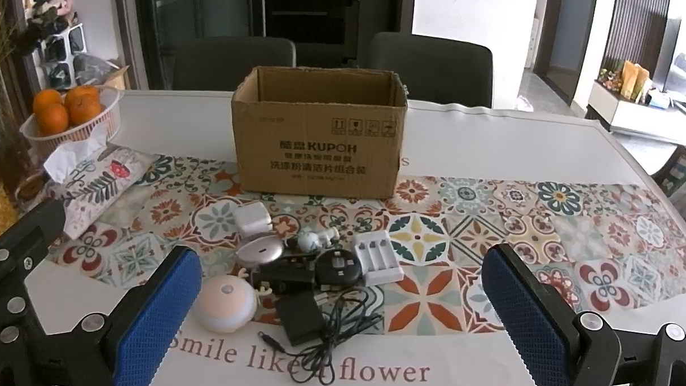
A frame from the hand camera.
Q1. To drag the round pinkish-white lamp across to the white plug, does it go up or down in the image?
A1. Up.

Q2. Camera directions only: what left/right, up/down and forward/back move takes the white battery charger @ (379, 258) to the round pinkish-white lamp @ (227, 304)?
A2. 165 mm to the left, then 26 mm down, then 94 mm back.

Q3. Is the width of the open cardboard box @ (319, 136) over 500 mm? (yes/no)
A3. No.

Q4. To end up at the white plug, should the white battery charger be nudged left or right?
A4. Left.

